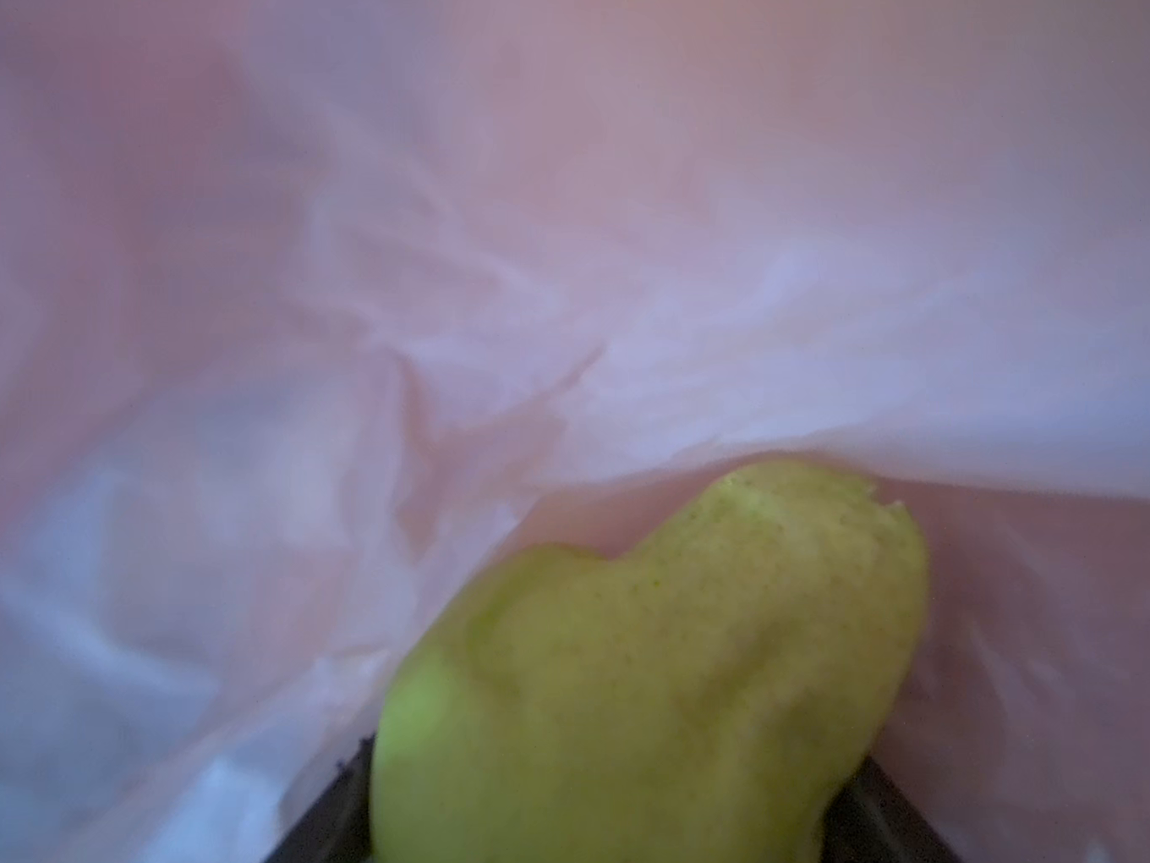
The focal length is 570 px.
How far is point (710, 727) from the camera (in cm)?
6.8
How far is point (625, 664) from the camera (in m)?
0.071
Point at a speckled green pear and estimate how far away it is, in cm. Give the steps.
Position in the image: (649, 673)
Endpoints: (386, 699), (894, 699)
Apparent size = 894 - 386 = 508 px
Physical size ~ 6.5 cm
Distance from the camera = focal length * physical size / apparent size = 570 * 6.5 / 508 = 7.3 cm
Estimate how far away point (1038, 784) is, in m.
0.083
